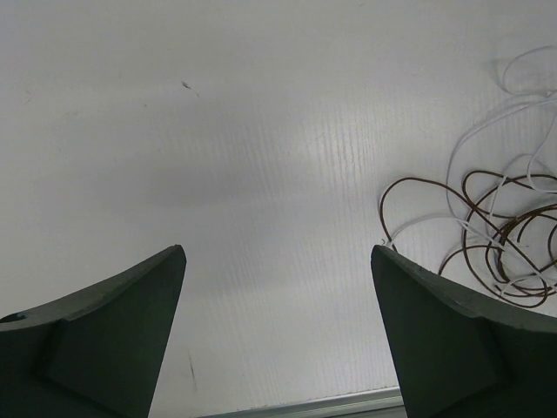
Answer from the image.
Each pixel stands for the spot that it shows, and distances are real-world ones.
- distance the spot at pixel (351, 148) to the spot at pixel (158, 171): 144mm
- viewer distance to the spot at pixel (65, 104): 244mm
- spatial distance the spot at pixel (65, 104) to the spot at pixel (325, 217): 208mm
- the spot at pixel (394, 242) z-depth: 267mm
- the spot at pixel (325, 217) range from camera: 263mm
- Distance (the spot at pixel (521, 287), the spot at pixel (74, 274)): 362mm
